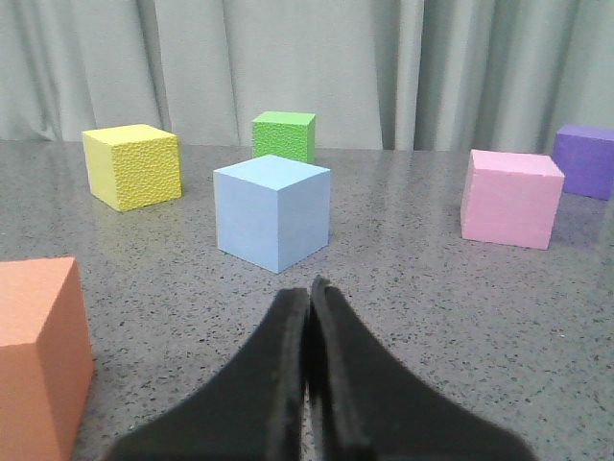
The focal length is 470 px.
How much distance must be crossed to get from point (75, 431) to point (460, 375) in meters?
0.17

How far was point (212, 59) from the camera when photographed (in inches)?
23.50

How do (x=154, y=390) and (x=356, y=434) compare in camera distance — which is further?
(x=154, y=390)

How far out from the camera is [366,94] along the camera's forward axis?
623 millimetres

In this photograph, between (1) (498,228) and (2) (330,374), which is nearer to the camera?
(2) (330,374)

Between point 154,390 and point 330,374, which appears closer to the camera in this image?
point 330,374

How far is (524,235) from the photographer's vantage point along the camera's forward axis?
0.36 metres

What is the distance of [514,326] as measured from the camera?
0.890 feet

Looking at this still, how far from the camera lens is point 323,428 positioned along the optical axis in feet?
0.28

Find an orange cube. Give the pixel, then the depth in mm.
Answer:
(37,351), 155 mm

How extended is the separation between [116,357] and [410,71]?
0.51 m

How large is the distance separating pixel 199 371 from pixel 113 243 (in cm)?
16.5

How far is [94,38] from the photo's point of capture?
0.58m

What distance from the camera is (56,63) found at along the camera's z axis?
1.975ft

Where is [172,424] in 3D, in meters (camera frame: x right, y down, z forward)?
(-0.018, 0.028, 0.062)

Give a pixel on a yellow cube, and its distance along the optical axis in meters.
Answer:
(132, 166), 0.405 meters

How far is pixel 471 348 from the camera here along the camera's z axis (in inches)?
9.91

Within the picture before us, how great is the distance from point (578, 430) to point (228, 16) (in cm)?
55.6

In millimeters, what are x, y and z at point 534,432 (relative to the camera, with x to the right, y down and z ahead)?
(96, 94, 201)
